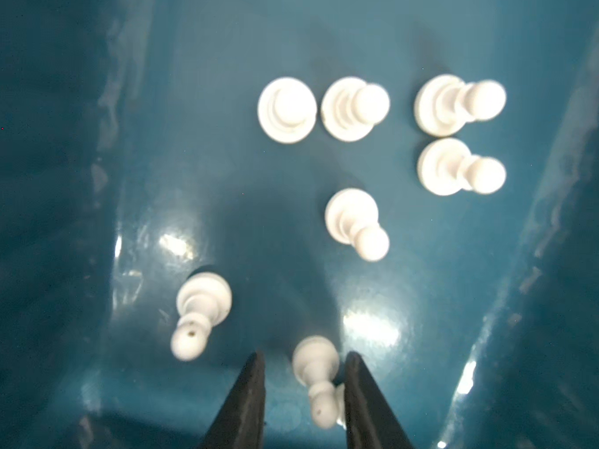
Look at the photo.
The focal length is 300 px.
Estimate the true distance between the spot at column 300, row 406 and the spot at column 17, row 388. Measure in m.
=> 0.081 m.
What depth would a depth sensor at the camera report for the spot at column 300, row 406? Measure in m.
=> 0.111 m.
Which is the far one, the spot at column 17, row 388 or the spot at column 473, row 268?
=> The spot at column 473, row 268.
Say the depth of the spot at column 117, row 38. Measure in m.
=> 0.072 m.
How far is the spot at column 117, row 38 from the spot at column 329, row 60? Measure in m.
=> 0.054 m.
